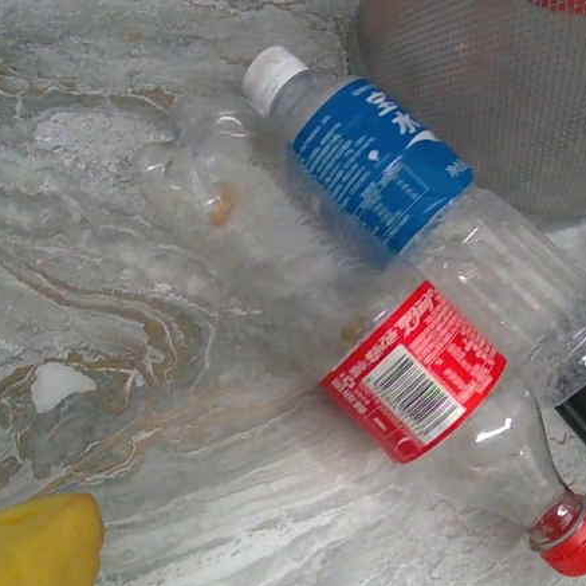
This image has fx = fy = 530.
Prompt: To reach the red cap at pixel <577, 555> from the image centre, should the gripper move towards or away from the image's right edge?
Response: towards

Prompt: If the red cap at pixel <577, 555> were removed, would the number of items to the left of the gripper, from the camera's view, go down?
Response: no

